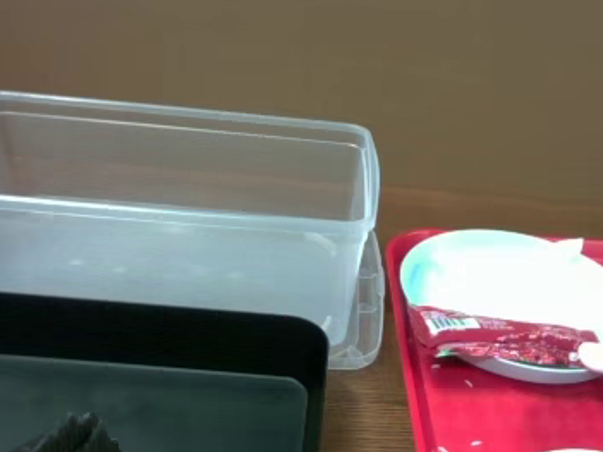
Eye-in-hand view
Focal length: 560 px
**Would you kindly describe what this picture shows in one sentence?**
A clear plastic container stands on a wooden surface behind a black bin, with a red tray to the right holding a white dish and a shiny red wrapper.

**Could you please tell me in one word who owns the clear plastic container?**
Unknown

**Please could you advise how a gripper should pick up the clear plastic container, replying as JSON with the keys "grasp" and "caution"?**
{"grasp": "pinch one wall at the rim", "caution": "use gentle force so the thin plastic does not bend or crack"}

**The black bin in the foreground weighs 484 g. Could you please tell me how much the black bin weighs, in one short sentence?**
The black bin weighs 484 g.

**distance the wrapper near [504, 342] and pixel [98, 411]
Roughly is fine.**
24cm

